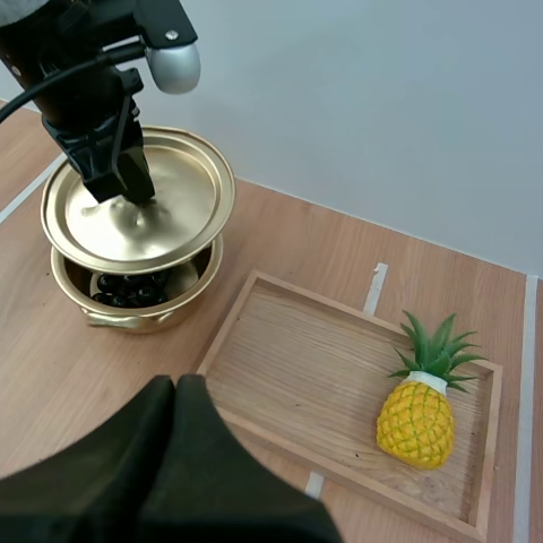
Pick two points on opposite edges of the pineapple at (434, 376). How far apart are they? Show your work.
Physical size ≈ 12.9 cm
Opposite edges: (412, 465), (449, 316)
Size in pixels = √((449 - 412)² + (465 - 316)²) = 154 px
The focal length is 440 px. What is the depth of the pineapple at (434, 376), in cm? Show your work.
Distance from the camera = focal length × physical size / size in pixels = 440 × 12.9 / 154 = 36.9 cm
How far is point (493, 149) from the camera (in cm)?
41.7
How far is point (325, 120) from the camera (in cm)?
47.1
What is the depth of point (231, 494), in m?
0.058
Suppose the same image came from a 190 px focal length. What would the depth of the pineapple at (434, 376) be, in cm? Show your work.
Distance from the camera = focal length × physical size / size in pixels = 190 × 12.9 / 154 = 15.9 cm
